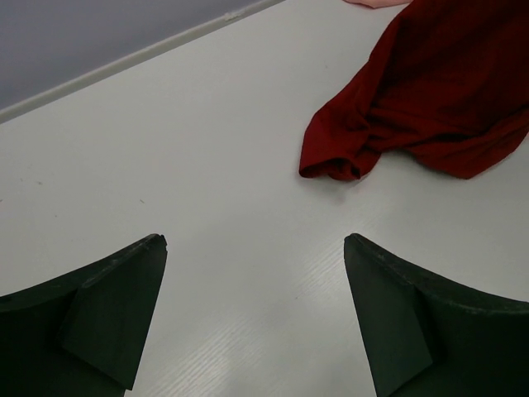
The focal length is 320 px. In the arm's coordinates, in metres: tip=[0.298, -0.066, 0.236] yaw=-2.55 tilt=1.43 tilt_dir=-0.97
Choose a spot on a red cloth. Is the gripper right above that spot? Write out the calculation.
Red cloth: at (440, 93)
Spot straight below the gripper: (264, 326)
Gap right in the image ≈ 0.223 m
Gap up in the image ≈ 0.266 m
Image right, in the arm's axes = (cos(yaw), sin(yaw)) = (cos(-2.55), sin(-2.55)) = (-0.830, -0.558)
Image up, in the arm's axes = (-sin(yaw), cos(yaw)) = (0.558, -0.830)
Move = gap right × image right + gap up × image up = 0.223 × (-0.830, -0.558) + 0.266 × (0.558, -0.830) = (-0.037, -0.345) m
New position = tip + move = (0.298, -0.066) + (-0.037, -0.345) = (0.261, -0.411) m
Length of the move = √((-0.037)² + (-0.345)²) = 0.347 m
Lined up (within 0.02 m)? 0.347 ≥ 0.02, so no
